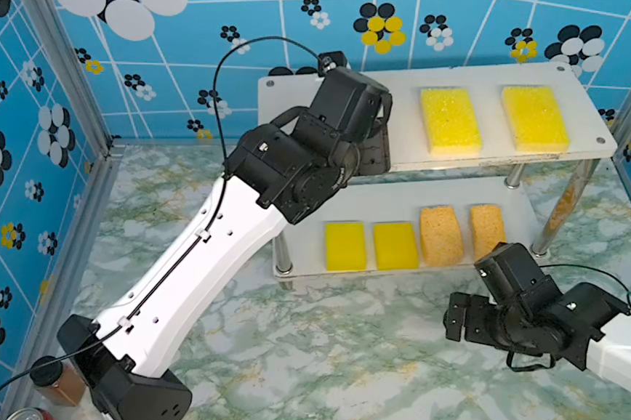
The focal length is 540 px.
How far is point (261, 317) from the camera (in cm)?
96.3
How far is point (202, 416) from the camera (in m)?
0.854
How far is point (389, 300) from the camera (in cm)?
98.1
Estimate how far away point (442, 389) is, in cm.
87.6
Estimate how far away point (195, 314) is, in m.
0.470
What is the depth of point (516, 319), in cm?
65.3
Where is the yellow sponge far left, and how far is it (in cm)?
(344, 242), 97.2 cm
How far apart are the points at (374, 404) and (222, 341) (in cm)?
27.8
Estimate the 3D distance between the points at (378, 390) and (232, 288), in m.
0.319
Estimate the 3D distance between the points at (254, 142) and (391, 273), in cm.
59.0
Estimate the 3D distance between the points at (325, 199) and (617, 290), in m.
0.740
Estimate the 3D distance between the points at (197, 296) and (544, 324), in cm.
37.2
